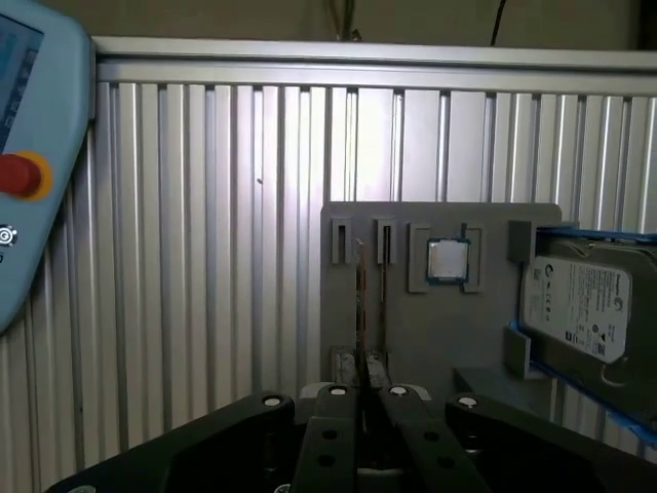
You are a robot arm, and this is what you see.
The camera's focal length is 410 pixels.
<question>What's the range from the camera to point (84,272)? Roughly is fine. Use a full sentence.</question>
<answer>From the viewpoint of this photo, point (84,272) is 34 cm away.</answer>
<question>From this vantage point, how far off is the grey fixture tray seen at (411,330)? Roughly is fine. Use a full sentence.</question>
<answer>The camera sees the grey fixture tray seen at (411,330) at a depth of 35 cm.</answer>
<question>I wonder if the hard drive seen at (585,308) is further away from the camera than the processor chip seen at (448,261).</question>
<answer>no</answer>
